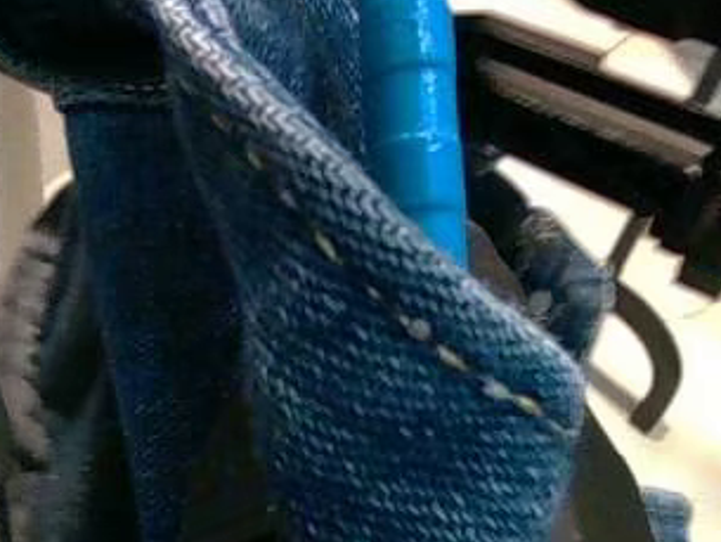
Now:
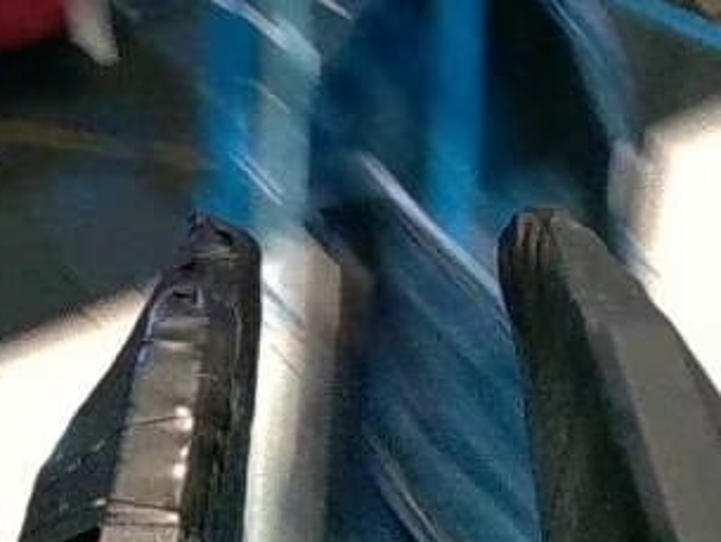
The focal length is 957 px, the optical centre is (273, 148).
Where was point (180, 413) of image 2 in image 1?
moved
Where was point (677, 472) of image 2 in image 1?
on the gripper
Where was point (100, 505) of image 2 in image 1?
on the gripper
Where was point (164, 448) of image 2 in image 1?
moved
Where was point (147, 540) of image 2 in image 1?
moved
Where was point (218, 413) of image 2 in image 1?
on the gripper
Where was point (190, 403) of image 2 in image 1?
moved
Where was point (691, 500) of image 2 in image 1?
on the gripper
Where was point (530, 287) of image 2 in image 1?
on the gripper
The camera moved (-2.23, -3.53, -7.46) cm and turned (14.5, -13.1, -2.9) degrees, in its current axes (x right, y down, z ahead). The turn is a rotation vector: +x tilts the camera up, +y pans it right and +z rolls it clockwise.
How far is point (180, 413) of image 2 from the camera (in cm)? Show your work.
In image 1: it moved, so can't triangulate
Depth ≈ 7.2 cm
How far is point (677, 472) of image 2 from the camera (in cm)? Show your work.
In image 1: it moves with the camera, so can't triangulate
Depth ≈ 6.7 cm
